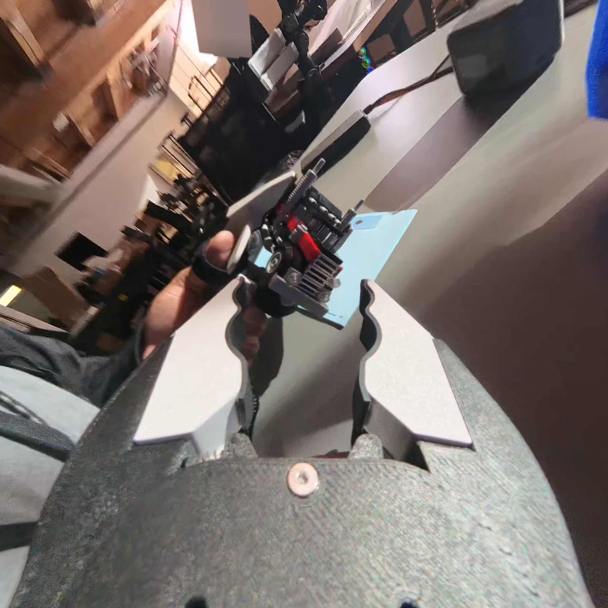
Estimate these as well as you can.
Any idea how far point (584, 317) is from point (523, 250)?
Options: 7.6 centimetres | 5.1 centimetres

5.1 centimetres

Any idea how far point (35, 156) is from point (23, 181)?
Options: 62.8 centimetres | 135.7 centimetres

135.7 centimetres

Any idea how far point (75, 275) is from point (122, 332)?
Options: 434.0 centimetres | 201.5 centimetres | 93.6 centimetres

434.0 centimetres

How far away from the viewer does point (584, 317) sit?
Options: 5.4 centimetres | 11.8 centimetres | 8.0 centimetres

11.8 centimetres

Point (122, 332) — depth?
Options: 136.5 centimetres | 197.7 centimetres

197.7 centimetres

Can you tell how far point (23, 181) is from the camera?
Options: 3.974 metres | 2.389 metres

3.974 metres

